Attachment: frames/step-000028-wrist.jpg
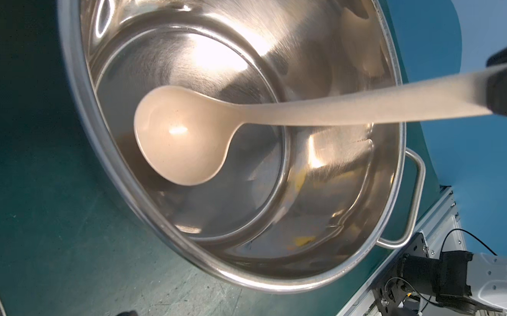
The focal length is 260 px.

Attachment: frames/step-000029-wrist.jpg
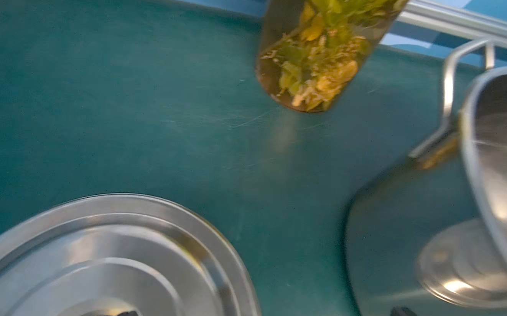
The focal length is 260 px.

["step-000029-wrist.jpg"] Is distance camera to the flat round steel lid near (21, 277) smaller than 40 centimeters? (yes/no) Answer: Yes.
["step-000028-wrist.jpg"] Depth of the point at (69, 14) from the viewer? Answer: About 10.3 centimeters from the camera.
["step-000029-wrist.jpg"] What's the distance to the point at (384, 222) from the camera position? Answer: Depth: 20.7 centimeters.
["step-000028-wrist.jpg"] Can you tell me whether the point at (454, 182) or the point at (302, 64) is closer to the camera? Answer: That's the point at (302, 64).
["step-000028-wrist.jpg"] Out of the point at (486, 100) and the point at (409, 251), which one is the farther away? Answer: The point at (409, 251) sits farther back.
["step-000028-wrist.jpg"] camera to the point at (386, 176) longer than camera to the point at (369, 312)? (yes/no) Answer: No.
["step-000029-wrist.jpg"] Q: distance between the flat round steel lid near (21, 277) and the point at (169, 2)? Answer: Close to 37.2 centimeters.
